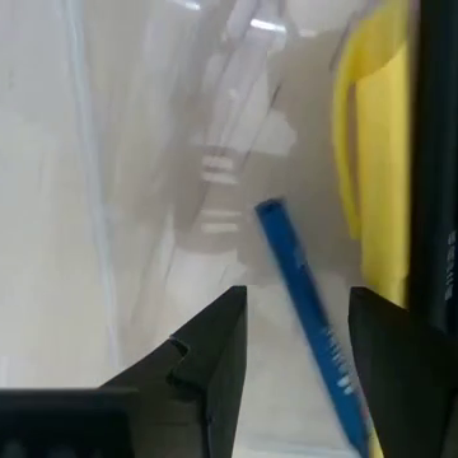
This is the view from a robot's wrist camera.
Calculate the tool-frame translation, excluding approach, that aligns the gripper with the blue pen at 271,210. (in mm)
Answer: 8 millimeters left; 21 millimeters up
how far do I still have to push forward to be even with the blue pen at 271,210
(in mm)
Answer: 13 millimeters
